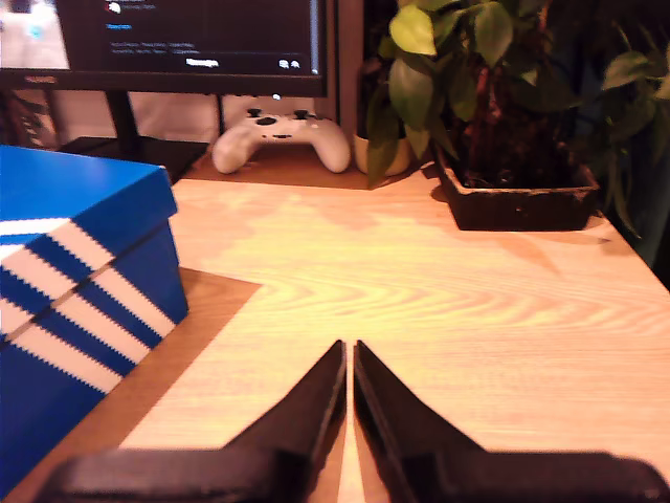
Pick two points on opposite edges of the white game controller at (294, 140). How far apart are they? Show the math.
Actual size ≈ 15.1 cm
Edge pixels: (216, 141), (345, 140)
Size in pixels = √((345 - 216)² + (141 - 140)²) = 129 px
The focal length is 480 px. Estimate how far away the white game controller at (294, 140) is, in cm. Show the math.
Distance from the camera = focal length · actual size / size in pixels = 480 · 15.1 / 129 = 56.2 cm
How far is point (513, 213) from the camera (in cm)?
42.6
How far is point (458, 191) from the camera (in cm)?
42.1
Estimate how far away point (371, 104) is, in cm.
49.3
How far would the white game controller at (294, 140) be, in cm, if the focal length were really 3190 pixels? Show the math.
Distance from the camera = focal length · actual size / size in pixels = 3190 · 15.1 / 129 = 373.4 cm
